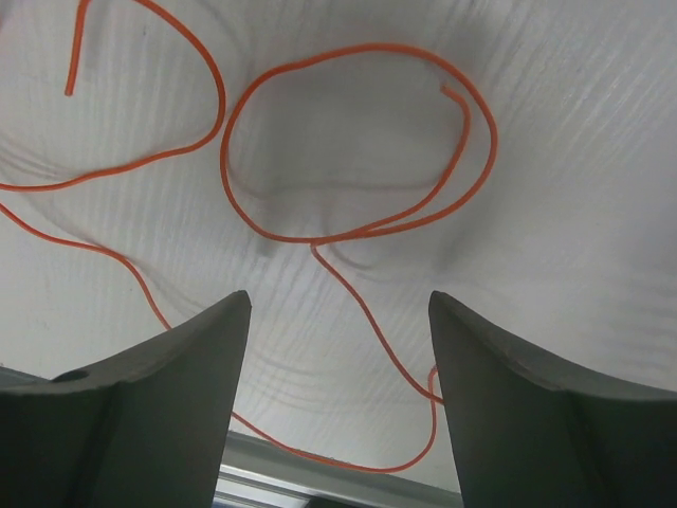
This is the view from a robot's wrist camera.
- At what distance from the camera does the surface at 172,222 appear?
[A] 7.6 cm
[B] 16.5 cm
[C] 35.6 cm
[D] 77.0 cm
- B
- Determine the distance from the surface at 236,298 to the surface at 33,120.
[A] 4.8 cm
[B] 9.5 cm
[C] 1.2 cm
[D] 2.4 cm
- B
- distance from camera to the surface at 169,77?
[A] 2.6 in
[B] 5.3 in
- B
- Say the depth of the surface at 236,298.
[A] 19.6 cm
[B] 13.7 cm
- B
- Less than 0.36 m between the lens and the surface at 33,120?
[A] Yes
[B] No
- A
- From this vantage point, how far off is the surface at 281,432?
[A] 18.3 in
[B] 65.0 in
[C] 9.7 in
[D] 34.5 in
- C
